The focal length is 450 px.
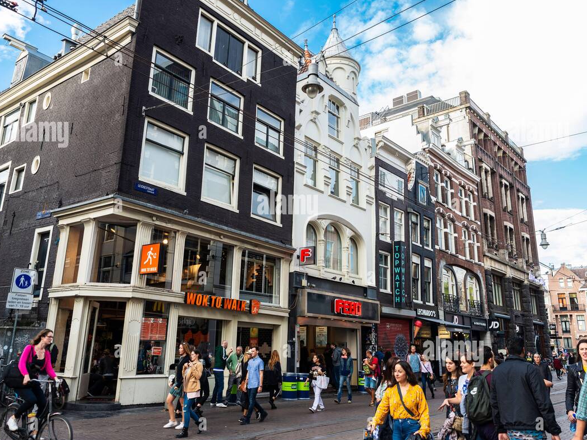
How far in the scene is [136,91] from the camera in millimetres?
15550

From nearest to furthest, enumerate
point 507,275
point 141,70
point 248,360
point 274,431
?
point 274,431, point 248,360, point 141,70, point 507,275

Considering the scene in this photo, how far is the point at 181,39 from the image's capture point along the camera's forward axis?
56.8 feet

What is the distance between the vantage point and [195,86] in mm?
17654

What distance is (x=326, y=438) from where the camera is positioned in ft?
30.9

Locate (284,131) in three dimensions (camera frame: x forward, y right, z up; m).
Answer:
(21.61, -0.43, 4.22)

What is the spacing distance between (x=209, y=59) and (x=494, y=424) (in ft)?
55.2

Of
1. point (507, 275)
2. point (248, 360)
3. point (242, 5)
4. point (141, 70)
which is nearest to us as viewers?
point (248, 360)

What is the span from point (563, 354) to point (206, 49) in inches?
1816

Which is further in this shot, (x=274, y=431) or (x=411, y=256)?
(x=411, y=256)

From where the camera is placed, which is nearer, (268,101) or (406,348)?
(268,101)

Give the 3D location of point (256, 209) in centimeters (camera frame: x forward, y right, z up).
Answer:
(1950, -161, 45)

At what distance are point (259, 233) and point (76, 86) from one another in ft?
30.9

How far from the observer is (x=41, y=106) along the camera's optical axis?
1966 centimetres

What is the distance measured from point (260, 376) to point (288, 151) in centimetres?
1238

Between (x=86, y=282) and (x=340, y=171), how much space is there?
47.8ft

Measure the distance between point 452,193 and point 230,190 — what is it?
22745 mm

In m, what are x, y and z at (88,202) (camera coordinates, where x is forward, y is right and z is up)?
(14.59, -6.67, 0.57)

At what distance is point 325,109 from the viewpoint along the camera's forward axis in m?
24.2

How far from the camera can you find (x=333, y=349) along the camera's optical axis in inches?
687

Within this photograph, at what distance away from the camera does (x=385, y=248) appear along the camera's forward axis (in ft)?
88.1

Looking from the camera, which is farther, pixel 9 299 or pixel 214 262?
pixel 214 262

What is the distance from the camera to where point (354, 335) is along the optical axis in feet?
76.7
